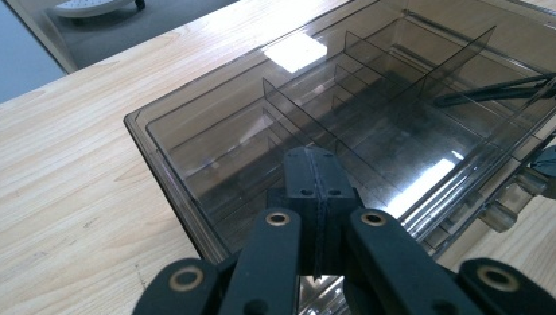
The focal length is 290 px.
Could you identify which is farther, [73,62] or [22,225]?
[73,62]

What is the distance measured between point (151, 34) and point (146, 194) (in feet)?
4.521

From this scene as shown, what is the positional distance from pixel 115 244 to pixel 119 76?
0.657 feet

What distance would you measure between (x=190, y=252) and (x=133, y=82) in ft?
0.688

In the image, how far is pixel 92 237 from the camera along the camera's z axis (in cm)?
22.0

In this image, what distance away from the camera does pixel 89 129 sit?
283 mm

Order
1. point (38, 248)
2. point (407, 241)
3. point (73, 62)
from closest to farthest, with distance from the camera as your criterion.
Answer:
1. point (407, 241)
2. point (38, 248)
3. point (73, 62)

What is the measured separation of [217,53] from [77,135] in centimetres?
16.9

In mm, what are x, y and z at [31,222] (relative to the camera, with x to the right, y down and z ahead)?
(-196, 52, 231)

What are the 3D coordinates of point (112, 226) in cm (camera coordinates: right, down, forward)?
(-12.7, 5.3, 22.4)

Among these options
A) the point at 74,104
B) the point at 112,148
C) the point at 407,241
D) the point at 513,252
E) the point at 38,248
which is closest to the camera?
the point at 407,241

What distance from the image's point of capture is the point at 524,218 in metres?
0.204

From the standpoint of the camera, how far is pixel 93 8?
136.8 cm

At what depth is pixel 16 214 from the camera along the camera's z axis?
23.6 cm

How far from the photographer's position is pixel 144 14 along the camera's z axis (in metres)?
1.476

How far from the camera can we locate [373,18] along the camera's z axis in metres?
0.226

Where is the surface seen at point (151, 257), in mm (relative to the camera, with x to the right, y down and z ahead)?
(-90, 72, 208)

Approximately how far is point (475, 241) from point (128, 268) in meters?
0.241

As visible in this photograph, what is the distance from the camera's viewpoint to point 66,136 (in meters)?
0.281

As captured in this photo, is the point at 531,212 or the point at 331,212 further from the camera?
the point at 531,212

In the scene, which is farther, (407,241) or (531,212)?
(531,212)

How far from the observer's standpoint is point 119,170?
25.3 cm

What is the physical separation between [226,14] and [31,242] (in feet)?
1.065
